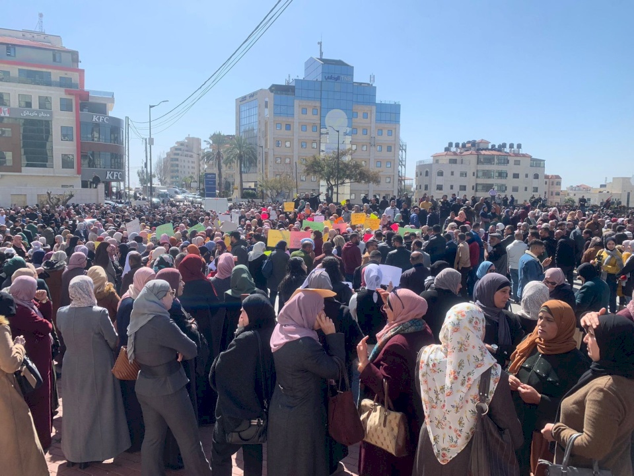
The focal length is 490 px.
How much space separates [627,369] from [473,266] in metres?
7.46

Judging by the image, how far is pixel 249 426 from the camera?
3.75 meters

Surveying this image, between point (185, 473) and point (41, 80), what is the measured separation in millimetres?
64656

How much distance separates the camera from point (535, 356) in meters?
3.60

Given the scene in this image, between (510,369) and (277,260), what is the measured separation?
18.0ft

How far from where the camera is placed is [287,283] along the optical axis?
611 centimetres

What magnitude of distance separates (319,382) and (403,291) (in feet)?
3.07

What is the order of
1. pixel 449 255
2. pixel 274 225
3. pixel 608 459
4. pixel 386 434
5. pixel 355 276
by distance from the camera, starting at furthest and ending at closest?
pixel 274 225 → pixel 449 255 → pixel 355 276 → pixel 386 434 → pixel 608 459

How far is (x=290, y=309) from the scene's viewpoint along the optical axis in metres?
3.61

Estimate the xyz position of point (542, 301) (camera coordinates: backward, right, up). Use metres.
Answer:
(-4.50, 2.08, -0.58)

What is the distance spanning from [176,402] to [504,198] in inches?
1102

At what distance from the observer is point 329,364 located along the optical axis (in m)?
3.47

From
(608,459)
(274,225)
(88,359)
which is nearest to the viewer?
(608,459)

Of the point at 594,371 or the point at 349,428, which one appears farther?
the point at 349,428

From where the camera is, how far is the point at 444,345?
3.02 m

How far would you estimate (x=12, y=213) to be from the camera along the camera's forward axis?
20844 millimetres

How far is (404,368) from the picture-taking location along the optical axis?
3.46 meters

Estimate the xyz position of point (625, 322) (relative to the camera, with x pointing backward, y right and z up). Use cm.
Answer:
(-277, 175, -48)

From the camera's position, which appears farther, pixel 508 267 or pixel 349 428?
pixel 508 267

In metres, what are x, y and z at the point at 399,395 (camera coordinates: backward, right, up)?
(-3.48, 0.59, -1.12)

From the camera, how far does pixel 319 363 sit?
346cm

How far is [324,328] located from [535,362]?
1.56m

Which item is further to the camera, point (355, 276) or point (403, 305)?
point (355, 276)
